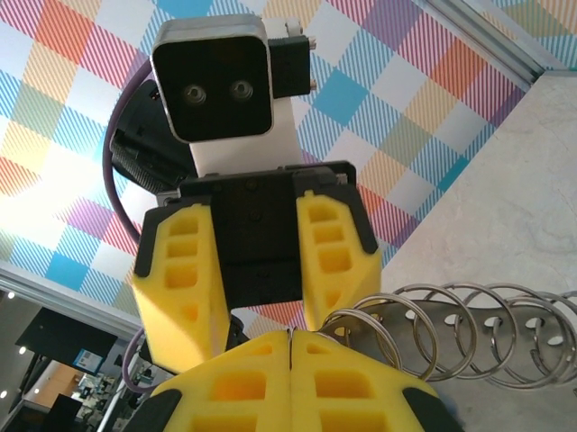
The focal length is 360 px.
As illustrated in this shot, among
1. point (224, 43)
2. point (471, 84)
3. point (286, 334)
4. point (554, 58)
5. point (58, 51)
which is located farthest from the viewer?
point (471, 84)

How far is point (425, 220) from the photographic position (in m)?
0.77

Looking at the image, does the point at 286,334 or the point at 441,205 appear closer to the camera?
the point at 286,334

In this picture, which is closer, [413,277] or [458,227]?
[458,227]

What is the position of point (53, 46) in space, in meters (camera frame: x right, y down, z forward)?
(-0.445, -0.331, 0.678)

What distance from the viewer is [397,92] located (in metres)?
0.73

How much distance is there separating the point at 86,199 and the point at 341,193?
0.81 meters

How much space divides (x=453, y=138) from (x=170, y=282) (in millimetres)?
802

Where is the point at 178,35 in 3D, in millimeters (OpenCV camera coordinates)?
(-38, -65, 125)

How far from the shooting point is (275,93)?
0.482 ft

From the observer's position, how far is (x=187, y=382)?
0.07 m

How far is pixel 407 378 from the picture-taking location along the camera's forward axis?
0.07 m

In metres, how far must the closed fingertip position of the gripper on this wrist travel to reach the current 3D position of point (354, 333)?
0.02

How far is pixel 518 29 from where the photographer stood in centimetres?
61.8

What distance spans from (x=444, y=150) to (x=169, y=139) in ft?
2.35

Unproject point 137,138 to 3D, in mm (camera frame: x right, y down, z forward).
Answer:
(-93, -50, 222)

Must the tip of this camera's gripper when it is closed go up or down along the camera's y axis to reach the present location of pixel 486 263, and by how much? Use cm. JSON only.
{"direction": "down", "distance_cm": 4.0}

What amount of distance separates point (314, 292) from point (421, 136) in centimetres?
75.2

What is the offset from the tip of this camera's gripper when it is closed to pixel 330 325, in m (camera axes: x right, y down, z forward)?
(0.012, -0.004, 0.008)

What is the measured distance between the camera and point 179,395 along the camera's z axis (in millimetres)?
62

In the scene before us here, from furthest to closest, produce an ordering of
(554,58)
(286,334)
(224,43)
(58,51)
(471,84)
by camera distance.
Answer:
1. (471,84)
2. (58,51)
3. (554,58)
4. (224,43)
5. (286,334)

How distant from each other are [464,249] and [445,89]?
344 millimetres

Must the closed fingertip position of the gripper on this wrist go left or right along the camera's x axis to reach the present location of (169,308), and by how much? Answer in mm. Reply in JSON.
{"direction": "left", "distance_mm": 37}

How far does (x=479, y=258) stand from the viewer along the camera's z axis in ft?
1.93

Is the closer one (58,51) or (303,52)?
(303,52)

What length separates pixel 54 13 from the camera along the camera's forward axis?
65.7 cm

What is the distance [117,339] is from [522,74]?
121.7 centimetres
